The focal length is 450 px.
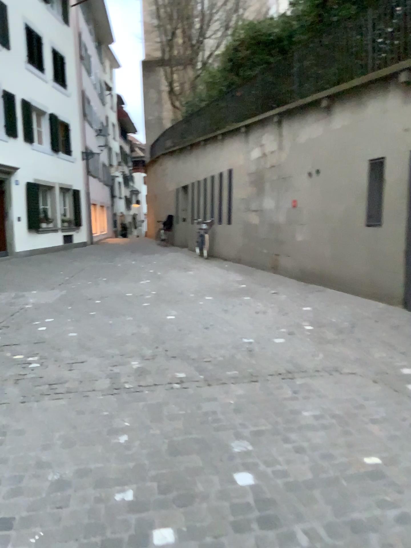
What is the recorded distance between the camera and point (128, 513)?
2.05m

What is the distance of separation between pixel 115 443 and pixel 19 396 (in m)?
1.28

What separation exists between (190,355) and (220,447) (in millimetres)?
1828

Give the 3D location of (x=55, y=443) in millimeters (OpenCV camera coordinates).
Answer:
(-908, 1068, 2758)

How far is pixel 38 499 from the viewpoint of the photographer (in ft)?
7.20

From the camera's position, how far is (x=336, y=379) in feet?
11.7

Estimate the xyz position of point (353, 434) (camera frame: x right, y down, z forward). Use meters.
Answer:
(0.87, 0.97, 2.64)

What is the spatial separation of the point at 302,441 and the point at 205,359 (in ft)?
5.69

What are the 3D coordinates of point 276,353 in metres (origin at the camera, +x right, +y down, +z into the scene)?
(0.68, 0.82, 4.33)

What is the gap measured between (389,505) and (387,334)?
3.02 meters

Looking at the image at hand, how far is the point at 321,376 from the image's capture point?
11.9 feet

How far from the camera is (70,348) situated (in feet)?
15.8

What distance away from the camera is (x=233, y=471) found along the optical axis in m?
2.33

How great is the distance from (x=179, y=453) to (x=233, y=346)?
6.97ft

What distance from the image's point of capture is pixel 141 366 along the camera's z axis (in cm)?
414

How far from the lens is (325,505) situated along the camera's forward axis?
2.03 m

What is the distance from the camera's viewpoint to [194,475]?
2311 mm
